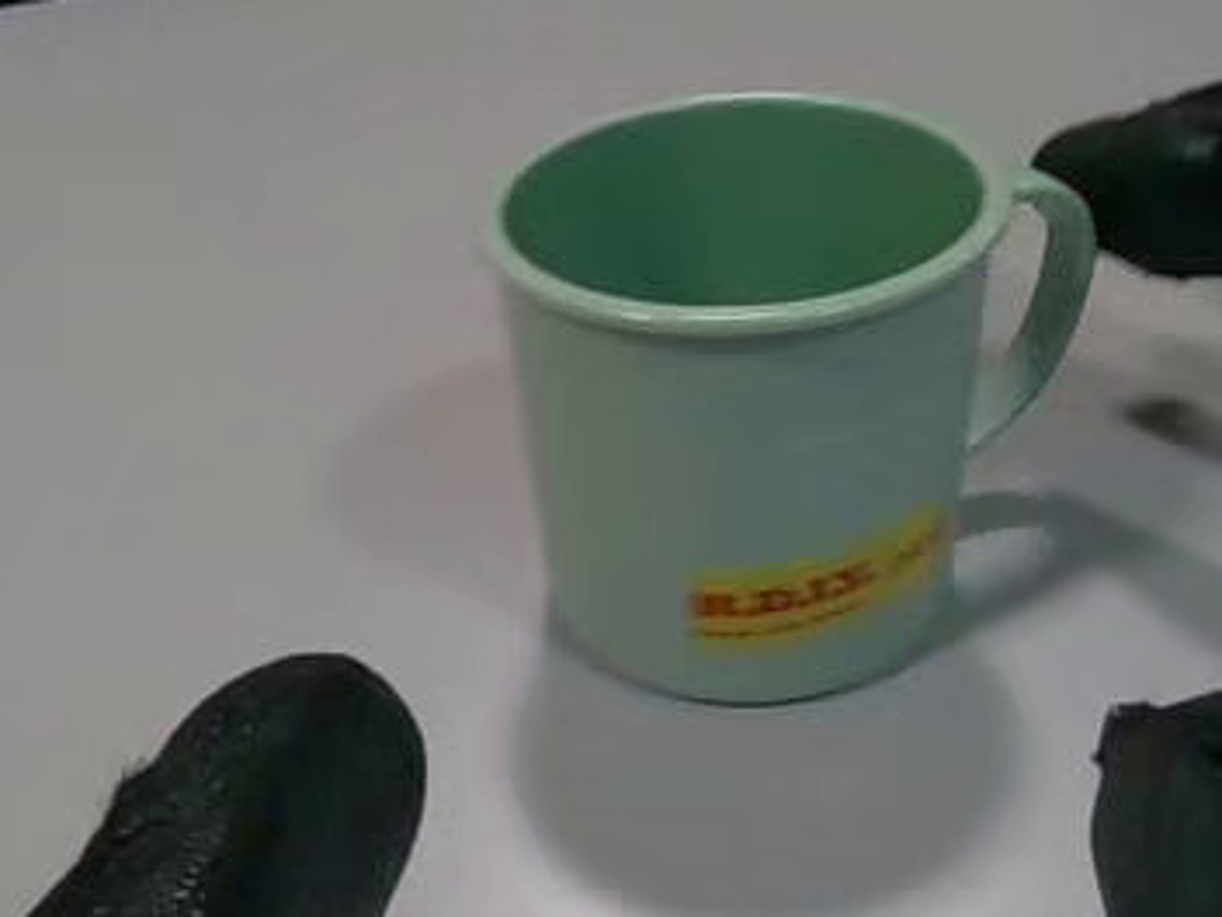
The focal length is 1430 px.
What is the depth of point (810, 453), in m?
0.23
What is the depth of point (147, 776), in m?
0.08
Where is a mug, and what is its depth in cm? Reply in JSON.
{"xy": [744, 408], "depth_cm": 22.8}
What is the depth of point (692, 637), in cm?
26.6
